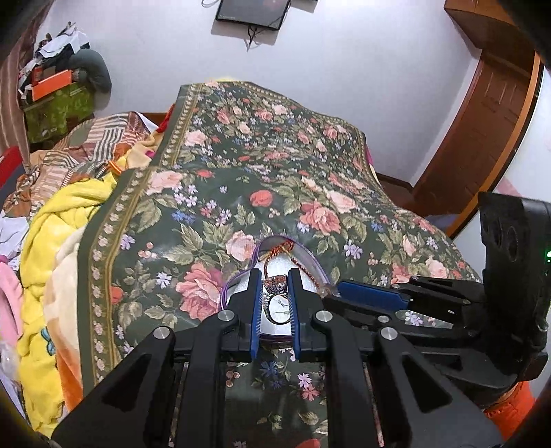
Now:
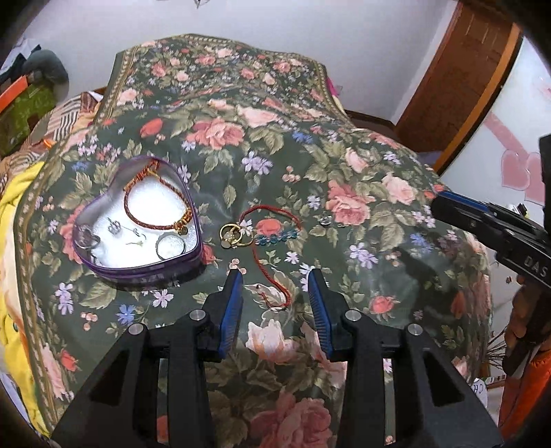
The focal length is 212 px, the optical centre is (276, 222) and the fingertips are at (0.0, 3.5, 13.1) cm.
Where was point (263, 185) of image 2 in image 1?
[356, 267]
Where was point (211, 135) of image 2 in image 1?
[318, 219]
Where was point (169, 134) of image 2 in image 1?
[282, 210]
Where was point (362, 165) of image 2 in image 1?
[412, 250]
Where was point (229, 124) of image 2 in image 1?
[326, 209]
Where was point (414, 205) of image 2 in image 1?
[446, 282]
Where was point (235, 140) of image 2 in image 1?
[336, 227]
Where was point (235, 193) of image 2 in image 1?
[339, 272]
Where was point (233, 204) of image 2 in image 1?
[338, 282]
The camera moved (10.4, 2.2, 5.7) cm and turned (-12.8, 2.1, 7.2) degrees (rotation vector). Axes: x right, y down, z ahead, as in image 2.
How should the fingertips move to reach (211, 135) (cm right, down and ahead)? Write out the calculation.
Match in image 1: (318, 219)
Lens distortion: too large to triangulate
Depth ≈ 19.7 cm
Right of the camera ≈ -6.7 cm
Down from the camera ≈ -8.9 cm
From the fingertips = (right, down, depth) - fingertips = (-6.7, -8.9, 19.7) - (0.0, 3.5, 13.1) = (-6.7, -12.4, 6.6) cm
Between the fingers? no
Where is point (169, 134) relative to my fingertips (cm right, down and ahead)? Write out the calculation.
Match in image 1: (282, 210)
Lens distortion: too large to triangulate
Depth ≈ 18.7 cm
Right of the camera ≈ -11.1 cm
Down from the camera ≈ -9.2 cm
From the fingertips = (right, down, depth) - fingertips = (-11.1, -9.2, 18.7) - (0.0, 3.5, 13.1) = (-11.1, -12.7, 5.6) cm
Between the fingers? no
